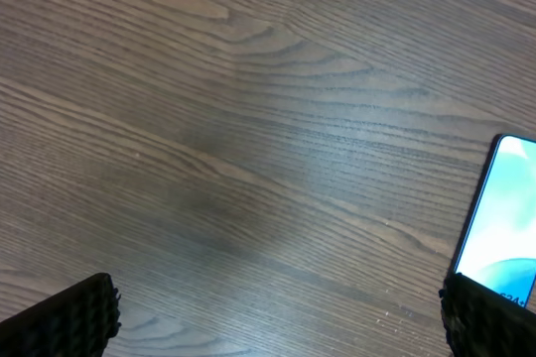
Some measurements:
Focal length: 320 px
L/R of the phone located at (532,168) w.r.t. gripper: Right
the phone located at (532,168) along-axis offset from the jaw tips: 18.8 cm
